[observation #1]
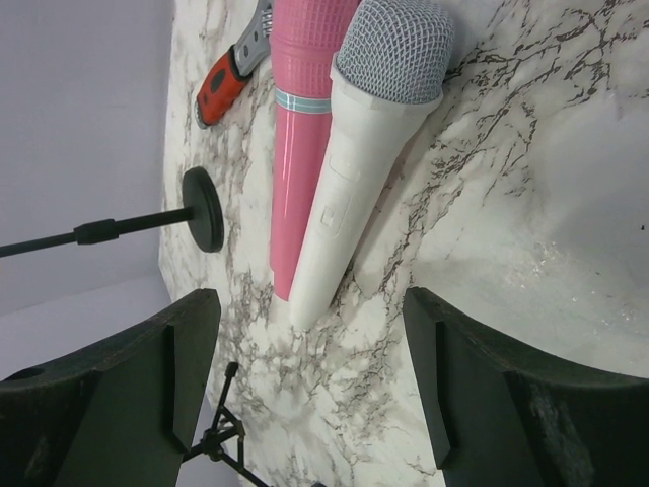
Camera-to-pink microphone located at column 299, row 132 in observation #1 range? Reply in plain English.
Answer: Close to 22.8cm.
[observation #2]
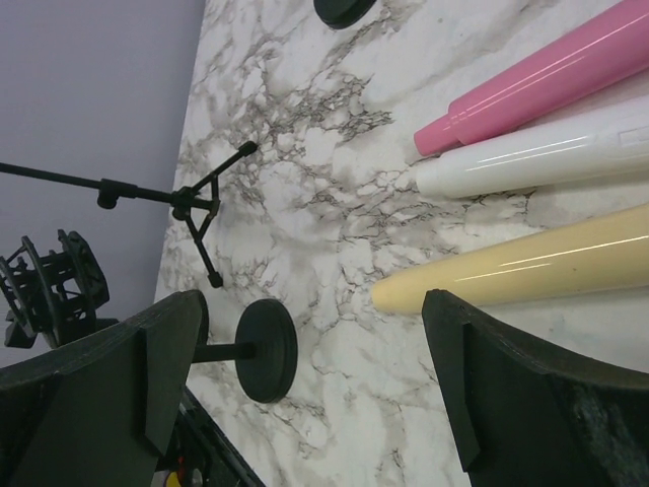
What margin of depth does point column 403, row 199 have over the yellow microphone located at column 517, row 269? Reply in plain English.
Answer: by 10.8cm
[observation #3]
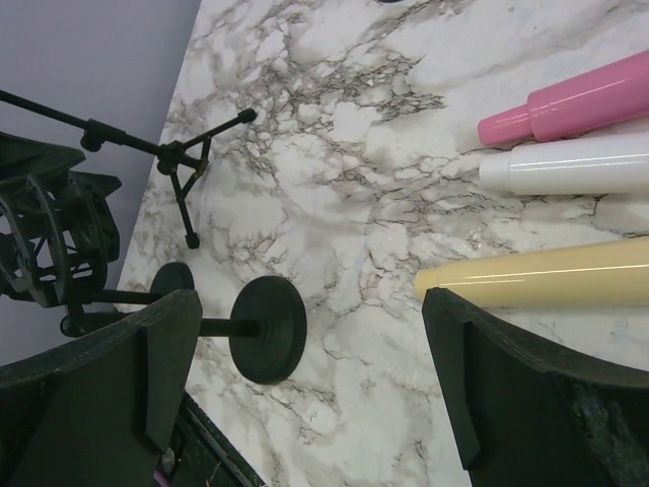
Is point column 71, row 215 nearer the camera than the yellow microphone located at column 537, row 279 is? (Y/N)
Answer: N
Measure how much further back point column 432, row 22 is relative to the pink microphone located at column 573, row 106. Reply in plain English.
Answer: Approximately 11.5cm.
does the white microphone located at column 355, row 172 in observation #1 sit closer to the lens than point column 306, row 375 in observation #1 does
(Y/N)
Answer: Y
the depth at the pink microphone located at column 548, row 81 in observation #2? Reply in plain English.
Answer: 20.7cm from the camera.
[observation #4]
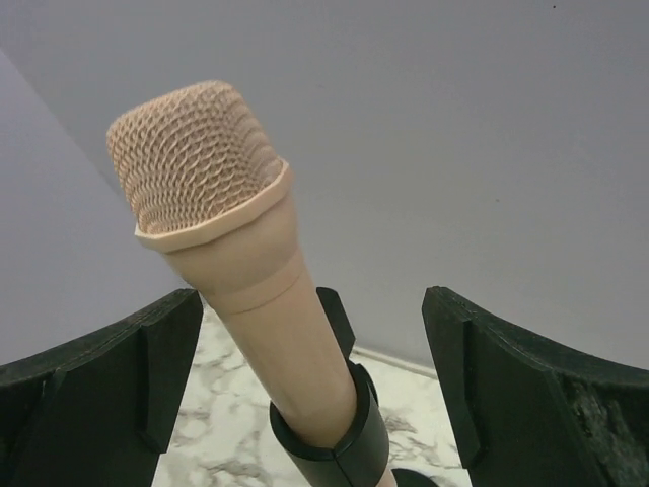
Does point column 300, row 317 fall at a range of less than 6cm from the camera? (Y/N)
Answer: N
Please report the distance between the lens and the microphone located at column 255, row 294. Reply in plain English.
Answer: Roughly 11.9cm from the viewpoint.
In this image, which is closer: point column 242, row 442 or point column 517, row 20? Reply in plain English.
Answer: Point column 517, row 20 is the nearer one.
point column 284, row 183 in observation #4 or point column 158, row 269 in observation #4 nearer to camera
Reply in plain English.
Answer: Point column 284, row 183 in observation #4, it seems.
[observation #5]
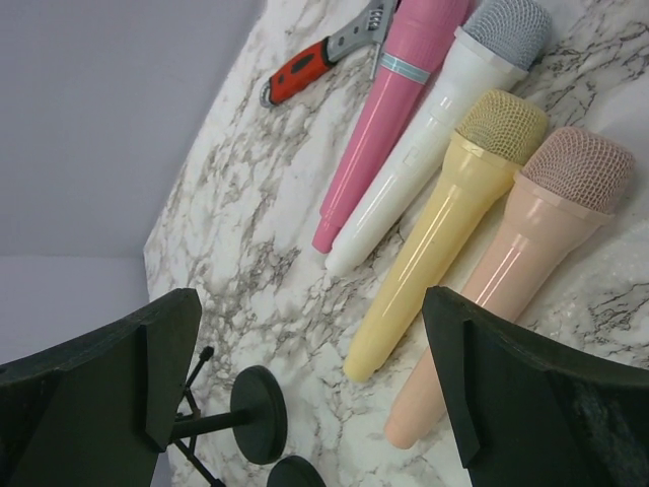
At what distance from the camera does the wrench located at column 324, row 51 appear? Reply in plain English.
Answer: That's 38.7cm.
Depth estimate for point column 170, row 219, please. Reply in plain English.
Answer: That's 77.5cm.
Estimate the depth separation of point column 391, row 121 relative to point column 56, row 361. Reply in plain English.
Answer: Around 22.0cm deeper.
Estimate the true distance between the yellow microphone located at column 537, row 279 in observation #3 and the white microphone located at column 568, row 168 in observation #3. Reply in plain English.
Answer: About 6.6cm, straight-line.
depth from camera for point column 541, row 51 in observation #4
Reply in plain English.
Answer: Depth: 22.7cm.
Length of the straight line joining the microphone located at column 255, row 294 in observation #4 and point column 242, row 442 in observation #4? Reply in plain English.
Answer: It's about 47.1cm.
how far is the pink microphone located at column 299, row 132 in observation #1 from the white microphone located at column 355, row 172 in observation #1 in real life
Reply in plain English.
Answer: The distance is about 5.6cm.
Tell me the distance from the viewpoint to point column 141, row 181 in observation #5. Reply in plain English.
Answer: Around 75.4cm.
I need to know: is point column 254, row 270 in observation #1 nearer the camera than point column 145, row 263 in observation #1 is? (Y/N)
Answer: Y
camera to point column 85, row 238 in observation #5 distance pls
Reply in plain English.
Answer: The camera is 84.6cm from point column 85, row 238 in observation #5.
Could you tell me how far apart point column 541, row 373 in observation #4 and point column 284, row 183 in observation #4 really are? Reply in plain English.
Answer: That's roughly 7.6cm.
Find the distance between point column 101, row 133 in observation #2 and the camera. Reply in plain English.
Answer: 71.7cm.
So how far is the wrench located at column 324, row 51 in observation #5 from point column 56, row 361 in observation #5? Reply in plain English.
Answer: 37.7cm
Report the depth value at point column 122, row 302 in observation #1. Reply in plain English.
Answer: The depth is 91.1cm.
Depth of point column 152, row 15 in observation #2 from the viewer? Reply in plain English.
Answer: It's 73.9cm away.
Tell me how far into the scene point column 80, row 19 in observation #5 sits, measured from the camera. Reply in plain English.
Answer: Point column 80, row 19 in observation #5 sits about 48.2cm away.
